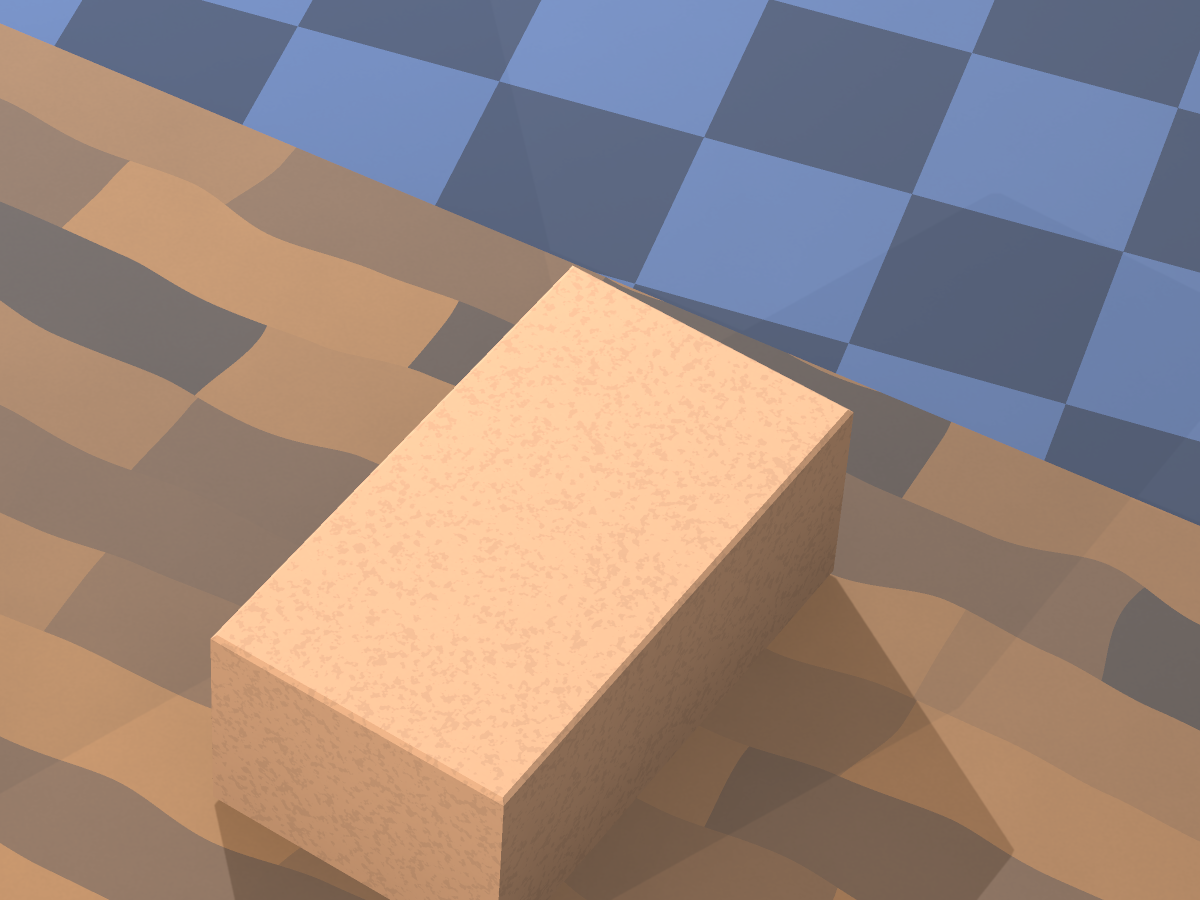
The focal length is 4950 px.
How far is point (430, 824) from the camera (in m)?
0.813
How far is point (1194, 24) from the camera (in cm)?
99.1
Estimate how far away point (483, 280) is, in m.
0.934
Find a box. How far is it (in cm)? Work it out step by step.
Location: (528, 603)
Opposite edges: (308, 851), (740, 353)
Size in the image = √((740 - 308)² + (851 - 353)²) = 659 px
True size ≈ 11.5 cm
Distance = focal length × true size / size in the image = 4950 × 11.5 / 659 = 86.4 cm
